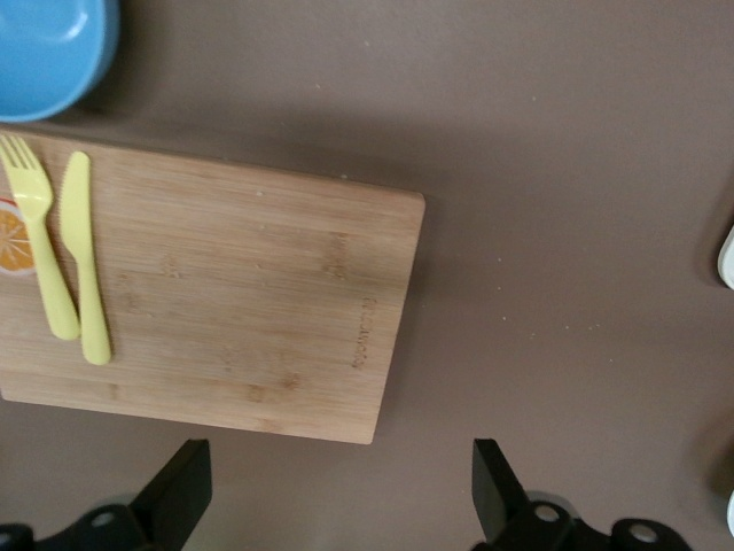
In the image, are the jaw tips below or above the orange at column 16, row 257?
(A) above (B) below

B

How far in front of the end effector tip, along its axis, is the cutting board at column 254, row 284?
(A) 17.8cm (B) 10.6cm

A

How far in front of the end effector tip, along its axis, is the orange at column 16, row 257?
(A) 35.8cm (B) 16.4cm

B

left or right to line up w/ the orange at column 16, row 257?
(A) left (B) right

A

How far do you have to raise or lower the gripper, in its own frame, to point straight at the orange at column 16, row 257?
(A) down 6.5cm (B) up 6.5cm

B

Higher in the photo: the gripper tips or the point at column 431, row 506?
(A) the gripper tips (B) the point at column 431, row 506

A

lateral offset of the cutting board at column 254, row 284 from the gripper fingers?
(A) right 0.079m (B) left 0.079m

B

